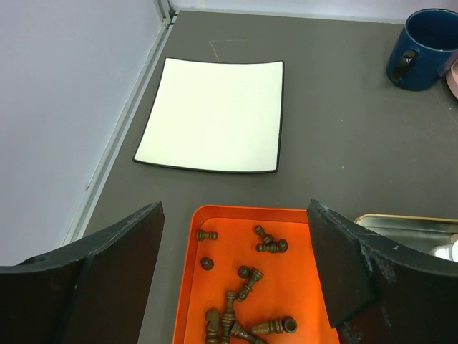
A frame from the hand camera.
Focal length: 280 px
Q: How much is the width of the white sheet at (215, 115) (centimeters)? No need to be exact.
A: It measures about 21 cm.
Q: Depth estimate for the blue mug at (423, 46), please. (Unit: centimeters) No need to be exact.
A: Around 38 cm.
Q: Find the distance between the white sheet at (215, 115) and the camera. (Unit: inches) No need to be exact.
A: Roughly 18 in.
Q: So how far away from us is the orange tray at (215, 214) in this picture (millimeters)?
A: About 367 mm from the camera.
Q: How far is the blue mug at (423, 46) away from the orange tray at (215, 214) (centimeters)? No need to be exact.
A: roughly 37 cm
